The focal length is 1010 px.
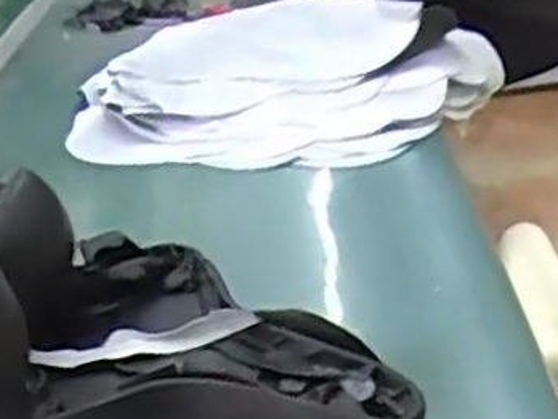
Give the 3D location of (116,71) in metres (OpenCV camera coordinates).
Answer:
(-0.171, -0.145, 1.064)

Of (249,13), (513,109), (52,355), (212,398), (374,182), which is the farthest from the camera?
(513,109)

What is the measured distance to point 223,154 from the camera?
0.931m

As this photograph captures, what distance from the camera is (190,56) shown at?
106.7 cm

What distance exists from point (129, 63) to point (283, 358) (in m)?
0.625

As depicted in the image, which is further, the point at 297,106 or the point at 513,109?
the point at 513,109

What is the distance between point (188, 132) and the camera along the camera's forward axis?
96.1cm

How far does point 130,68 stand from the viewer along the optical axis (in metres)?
1.062

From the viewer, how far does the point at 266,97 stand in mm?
959

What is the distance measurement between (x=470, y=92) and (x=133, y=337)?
0.560m

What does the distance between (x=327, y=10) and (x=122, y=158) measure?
0.384 meters

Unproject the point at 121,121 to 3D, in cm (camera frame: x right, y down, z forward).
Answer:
(-15.6, -8.7, 100.0)

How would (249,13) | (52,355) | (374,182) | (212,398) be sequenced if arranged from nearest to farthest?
(212,398) < (52,355) < (374,182) < (249,13)

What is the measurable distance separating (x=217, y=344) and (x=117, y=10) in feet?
3.332

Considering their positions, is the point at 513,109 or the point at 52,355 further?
the point at 513,109

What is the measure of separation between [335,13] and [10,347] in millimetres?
810

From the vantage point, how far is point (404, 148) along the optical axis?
0.895 meters

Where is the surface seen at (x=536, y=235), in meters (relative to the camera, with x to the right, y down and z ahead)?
(0.260, 0.026, 1.014)

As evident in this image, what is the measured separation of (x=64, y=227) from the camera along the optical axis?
58.3 cm

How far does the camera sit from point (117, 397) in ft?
1.554

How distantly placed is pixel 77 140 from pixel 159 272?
1.516ft

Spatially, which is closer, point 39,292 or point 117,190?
point 39,292

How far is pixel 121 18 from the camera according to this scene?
146.7 cm
